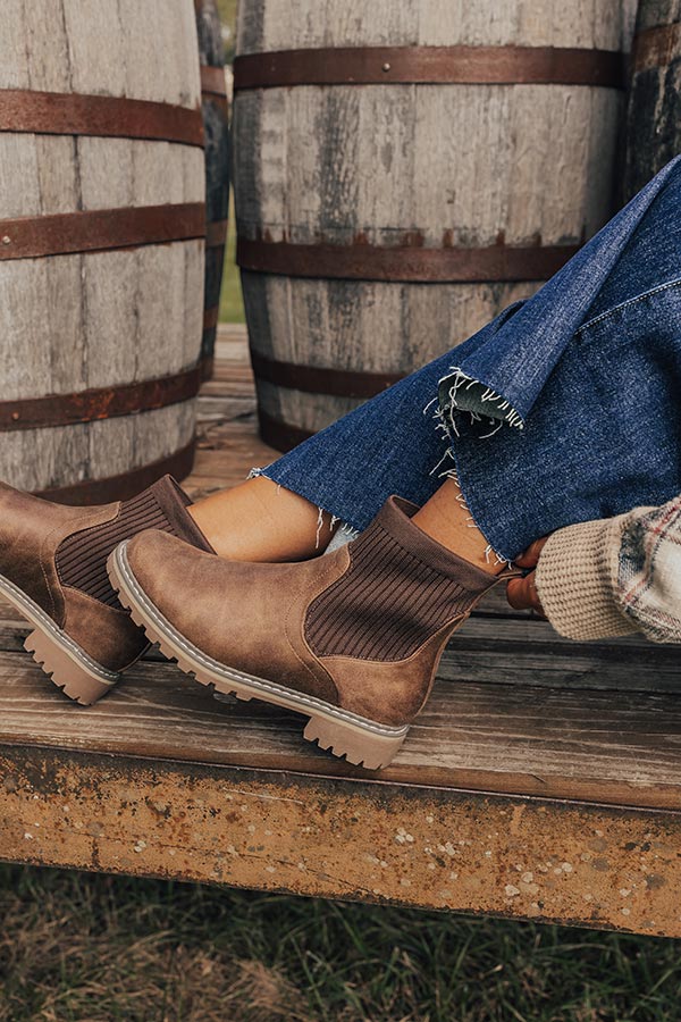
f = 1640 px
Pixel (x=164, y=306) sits 1.83 m from the camera.
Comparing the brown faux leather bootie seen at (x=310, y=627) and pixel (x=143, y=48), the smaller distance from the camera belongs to the brown faux leather bootie seen at (x=310, y=627).
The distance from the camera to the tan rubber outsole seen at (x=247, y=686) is 1.27 m.
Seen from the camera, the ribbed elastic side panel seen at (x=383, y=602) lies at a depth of 1.26 m.
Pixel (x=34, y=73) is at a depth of 1.60 m.
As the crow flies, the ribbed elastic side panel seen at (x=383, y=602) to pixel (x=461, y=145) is 0.76 m.
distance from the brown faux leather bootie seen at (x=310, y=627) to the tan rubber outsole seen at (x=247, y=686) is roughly 0.07 m
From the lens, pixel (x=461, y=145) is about 1.85 m away.
